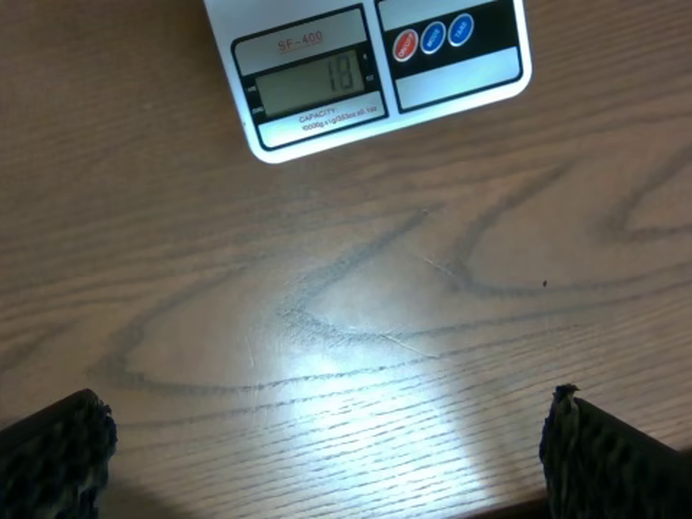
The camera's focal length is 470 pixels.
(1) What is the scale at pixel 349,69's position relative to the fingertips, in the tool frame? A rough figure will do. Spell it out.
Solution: Right zero inches / up two inches / forward seven inches
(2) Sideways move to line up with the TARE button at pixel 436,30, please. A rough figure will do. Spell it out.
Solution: Right two inches
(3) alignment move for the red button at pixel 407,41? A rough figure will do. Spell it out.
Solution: Right one inch / up three inches
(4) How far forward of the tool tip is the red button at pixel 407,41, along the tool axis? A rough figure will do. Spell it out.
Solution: Seven inches
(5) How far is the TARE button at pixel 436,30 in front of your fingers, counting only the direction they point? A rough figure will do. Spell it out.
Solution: Seven inches
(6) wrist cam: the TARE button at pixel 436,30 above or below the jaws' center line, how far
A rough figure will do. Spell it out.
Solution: Up three inches
